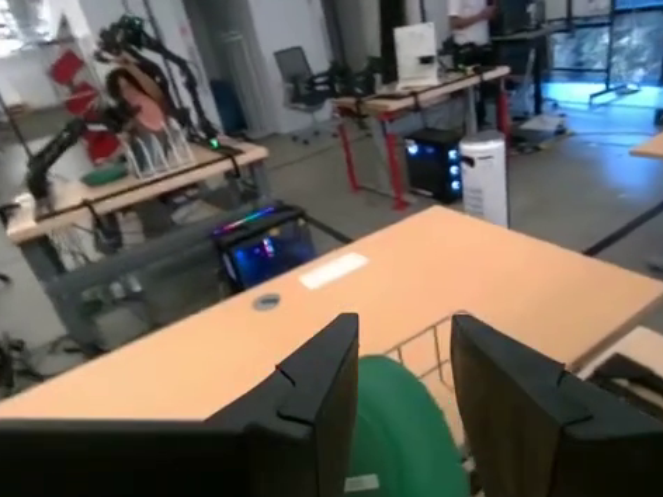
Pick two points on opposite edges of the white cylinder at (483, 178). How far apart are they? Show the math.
Real size ≈ 14.9 cm
Opposite edges: (462, 179), (505, 178)
Size in pixels = √((505 − 462)² + (179 − 178)²) = 43 px
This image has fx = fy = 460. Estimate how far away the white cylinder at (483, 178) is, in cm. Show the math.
Depth = focal length × real size / size in pixels = 460 × 14.9 / 43 = 159.4 cm
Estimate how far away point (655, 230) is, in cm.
251.6
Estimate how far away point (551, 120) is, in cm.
422.9
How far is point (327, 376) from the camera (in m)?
0.071
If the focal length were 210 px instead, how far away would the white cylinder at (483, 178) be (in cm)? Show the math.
Depth = focal length × real size / size in pixels = 210 × 14.9 / 43 = 72.8 cm
